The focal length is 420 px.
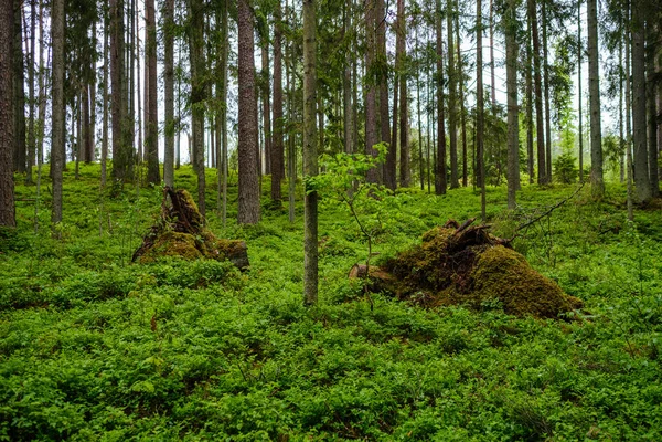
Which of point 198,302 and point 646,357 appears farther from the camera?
point 198,302

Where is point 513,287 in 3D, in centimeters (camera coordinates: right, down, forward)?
(272, 100, 625)

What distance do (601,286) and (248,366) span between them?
5953mm

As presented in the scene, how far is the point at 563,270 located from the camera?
806 centimetres

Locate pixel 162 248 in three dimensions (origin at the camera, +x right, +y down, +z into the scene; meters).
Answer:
(-3.41, 0.55, 8.50)

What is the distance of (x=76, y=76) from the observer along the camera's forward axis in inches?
843

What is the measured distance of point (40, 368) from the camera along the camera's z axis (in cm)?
381

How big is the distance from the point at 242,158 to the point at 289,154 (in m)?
2.68

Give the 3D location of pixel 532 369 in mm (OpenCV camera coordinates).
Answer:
(1986, 1464, 4133)

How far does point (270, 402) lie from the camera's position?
356 centimetres

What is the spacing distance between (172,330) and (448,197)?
1652cm

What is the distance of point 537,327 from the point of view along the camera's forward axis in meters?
5.30

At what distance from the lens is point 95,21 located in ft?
60.3

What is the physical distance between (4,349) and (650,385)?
6236 millimetres

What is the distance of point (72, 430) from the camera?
3.14m

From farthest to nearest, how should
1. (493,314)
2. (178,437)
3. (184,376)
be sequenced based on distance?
(493,314), (184,376), (178,437)

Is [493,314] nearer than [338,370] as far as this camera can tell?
No

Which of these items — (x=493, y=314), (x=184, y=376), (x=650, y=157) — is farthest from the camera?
(x=650, y=157)

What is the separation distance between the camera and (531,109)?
19.0 meters

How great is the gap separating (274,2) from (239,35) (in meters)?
1.92

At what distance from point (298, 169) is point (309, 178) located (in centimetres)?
3268

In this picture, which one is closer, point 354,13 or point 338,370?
point 338,370

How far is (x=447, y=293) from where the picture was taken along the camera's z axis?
21.9 feet
